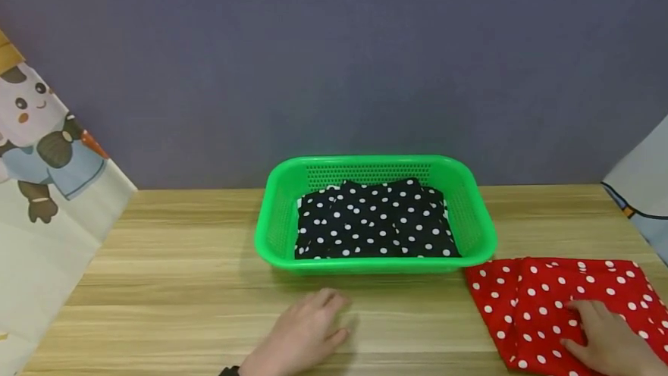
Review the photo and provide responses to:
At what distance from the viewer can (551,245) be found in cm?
62.6

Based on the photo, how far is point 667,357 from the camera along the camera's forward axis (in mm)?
472

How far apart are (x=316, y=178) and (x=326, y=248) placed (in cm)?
19.2

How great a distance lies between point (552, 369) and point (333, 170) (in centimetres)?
48.2

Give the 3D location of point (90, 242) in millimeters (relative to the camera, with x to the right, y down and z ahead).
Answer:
(-423, 105, 636)

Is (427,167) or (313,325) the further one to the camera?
(427,167)

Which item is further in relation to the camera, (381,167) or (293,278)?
(381,167)

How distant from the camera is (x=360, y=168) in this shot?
27.55 inches

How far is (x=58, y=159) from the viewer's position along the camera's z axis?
57.8cm

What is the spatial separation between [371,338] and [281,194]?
0.31 metres

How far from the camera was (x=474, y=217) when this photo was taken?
580 millimetres

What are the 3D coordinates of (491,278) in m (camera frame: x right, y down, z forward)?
(0.257, 0.164, 0.574)

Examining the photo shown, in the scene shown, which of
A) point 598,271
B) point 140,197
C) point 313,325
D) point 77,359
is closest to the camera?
point 313,325

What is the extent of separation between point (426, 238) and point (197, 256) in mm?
404

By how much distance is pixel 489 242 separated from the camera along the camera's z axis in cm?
54.1

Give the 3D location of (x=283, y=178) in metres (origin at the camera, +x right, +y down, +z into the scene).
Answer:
(-0.093, -0.020, 0.660)

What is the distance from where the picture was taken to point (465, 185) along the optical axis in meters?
0.61

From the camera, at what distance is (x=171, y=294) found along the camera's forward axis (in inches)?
23.13

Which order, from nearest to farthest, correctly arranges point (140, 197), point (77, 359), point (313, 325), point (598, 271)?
point (313, 325) < point (77, 359) < point (598, 271) < point (140, 197)

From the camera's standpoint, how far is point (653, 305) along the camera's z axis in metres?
0.53

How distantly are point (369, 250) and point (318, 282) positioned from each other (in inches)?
4.29

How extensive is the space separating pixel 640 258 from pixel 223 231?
2.437ft
